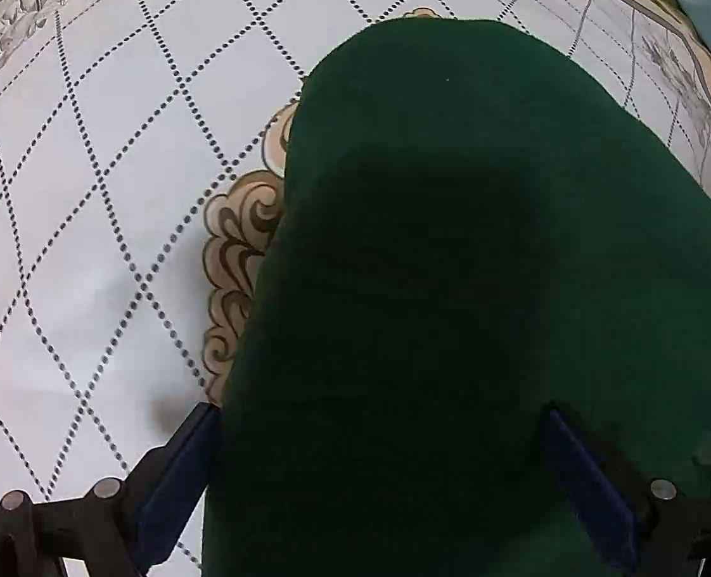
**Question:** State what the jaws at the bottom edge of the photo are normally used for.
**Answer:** They are used for gripping and picking up objects.

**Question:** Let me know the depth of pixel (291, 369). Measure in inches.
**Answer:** 4.2 inches

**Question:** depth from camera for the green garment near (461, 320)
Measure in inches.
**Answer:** 4.4 inches

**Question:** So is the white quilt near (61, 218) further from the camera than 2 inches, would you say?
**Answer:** yes

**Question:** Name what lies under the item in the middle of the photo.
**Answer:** White patterned fabric

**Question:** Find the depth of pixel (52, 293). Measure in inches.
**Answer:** 5.2 inches

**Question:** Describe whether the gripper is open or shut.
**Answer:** The gripper is open, with its two jaws spread apart.

